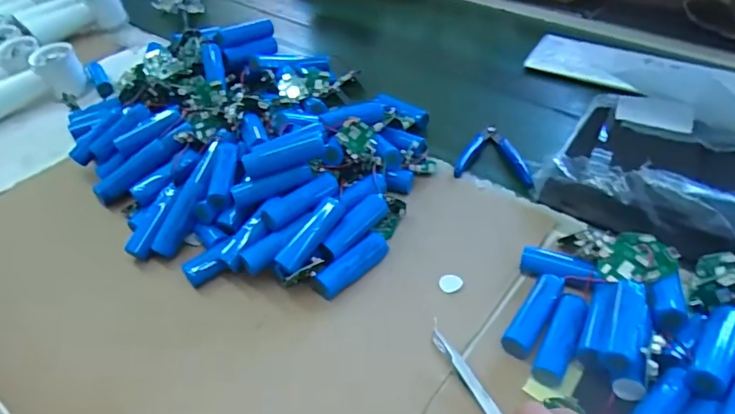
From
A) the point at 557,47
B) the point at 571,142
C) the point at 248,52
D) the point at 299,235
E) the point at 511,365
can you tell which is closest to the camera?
the point at 511,365

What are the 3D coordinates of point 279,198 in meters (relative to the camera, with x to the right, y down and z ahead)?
(-0.079, -0.008, 0.460)

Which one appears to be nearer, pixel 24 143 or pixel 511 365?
pixel 511 365

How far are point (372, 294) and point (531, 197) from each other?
8.09 inches

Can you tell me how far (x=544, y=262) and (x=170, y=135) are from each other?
38.9 centimetres

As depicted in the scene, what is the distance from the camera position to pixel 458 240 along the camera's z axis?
47.8cm

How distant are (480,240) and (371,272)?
10.5cm

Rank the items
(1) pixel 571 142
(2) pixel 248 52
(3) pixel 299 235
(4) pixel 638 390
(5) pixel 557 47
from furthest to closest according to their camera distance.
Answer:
(5) pixel 557 47 > (2) pixel 248 52 > (1) pixel 571 142 > (3) pixel 299 235 > (4) pixel 638 390

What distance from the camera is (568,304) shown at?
397 millimetres

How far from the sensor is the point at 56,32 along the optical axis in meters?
0.845

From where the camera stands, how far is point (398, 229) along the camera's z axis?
492mm

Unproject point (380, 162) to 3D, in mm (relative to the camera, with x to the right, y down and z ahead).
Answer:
(12, -44, 511)

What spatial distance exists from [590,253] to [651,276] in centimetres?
4.7

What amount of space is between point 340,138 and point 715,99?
1.366ft

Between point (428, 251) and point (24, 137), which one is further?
point (24, 137)

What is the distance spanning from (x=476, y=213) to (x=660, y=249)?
158 millimetres

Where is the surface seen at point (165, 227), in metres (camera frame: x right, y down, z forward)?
(-0.187, 0.019, 0.478)

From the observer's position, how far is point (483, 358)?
387mm

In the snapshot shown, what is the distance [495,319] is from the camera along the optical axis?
0.409m

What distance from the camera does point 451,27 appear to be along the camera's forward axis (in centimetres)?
103.9

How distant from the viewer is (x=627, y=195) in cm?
46.2

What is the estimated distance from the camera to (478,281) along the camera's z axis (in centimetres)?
44.4
